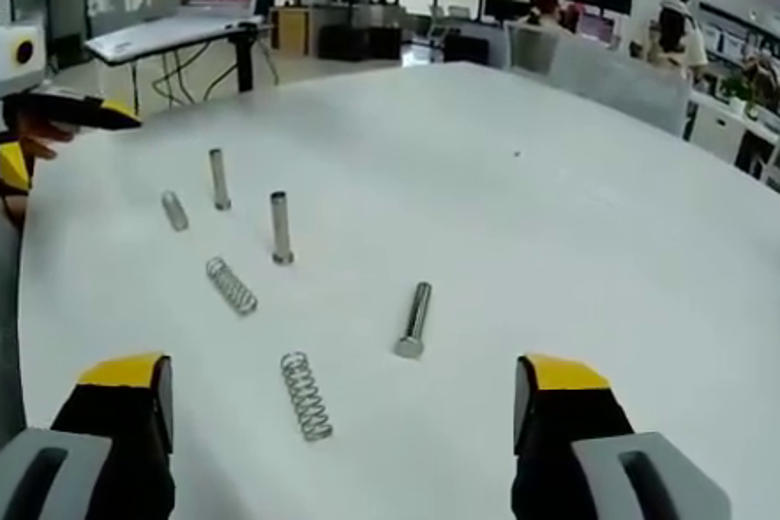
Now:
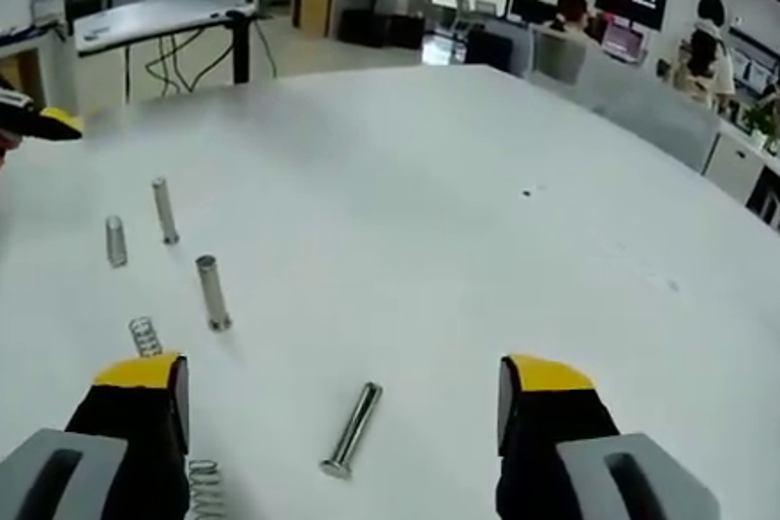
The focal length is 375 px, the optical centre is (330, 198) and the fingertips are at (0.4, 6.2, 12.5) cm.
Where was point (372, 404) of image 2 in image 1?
[426, 296]
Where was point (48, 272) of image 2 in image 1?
[111, 242]
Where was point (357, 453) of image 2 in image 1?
[423, 332]
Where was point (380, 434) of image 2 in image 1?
[437, 320]
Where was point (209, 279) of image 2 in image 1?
[279, 211]
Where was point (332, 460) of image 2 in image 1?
[407, 337]
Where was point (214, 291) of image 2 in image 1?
[282, 226]
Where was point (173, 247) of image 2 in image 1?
[227, 212]
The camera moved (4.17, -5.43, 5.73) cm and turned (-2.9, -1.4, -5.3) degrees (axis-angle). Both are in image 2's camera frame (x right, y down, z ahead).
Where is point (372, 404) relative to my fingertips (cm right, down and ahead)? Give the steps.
Match in image 1: (426, 296)
Lens distortion: too large to triangulate
Depth by eye ~ 18.8 cm
Right of the camera ~ 2.4 cm
Down from the camera ~ 11.6 cm
From the fingertips = (right, down, depth) - fingertips = (2.4, 11.6, 18.8) - (0.4, 6.2, 12.5) = (2.0, 5.4, 6.3) cm
Between the fingers? no
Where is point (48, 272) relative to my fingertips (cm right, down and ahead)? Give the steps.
Match in image 1: (111, 242)
Lens distortion: too large to triangulate
Depth by eye ~ 24.4 cm
Right of the camera ~ -23.6 cm
Down from the camera ~ 6.2 cm
From the fingertips = (right, down, depth) - fingertips = (-23.6, 6.2, 24.4) - (0.4, 6.2, 12.5) = (-24.0, 0.0, 11.9) cm
Between the fingers? no
